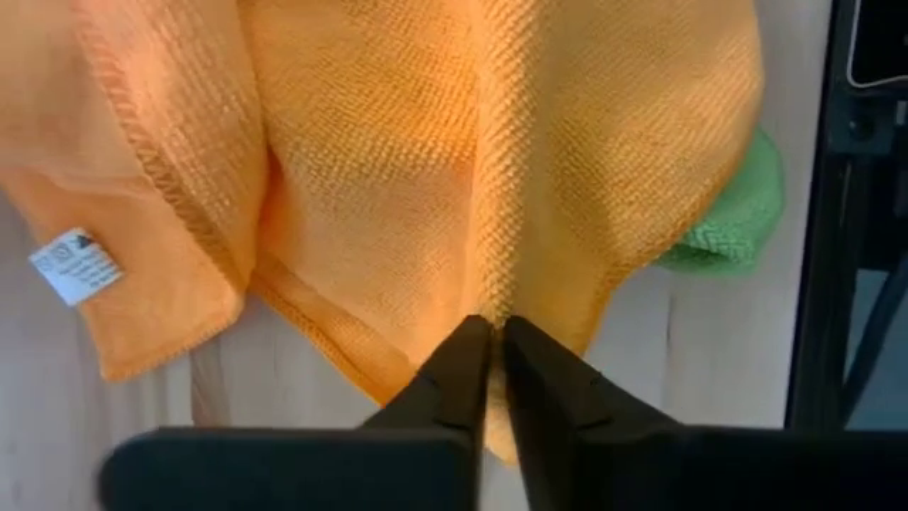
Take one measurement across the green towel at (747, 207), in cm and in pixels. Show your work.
Real size ≈ 4.1 cm
Edges: (698, 273), (781, 162)
Size in the image = √((781 − 698)² + (273 − 162)²) = 139 px
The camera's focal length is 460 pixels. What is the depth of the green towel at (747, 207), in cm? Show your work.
Depth = focal length × real size ÷ size in the image = 460 × 4.1 ÷ 139 = 13.6 cm
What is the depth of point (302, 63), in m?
0.108
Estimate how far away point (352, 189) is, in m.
0.113
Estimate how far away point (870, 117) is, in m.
0.158
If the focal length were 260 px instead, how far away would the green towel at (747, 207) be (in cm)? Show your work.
Depth = focal length × real size ÷ size in the image = 260 × 4.1 ÷ 139 = 7.7 cm
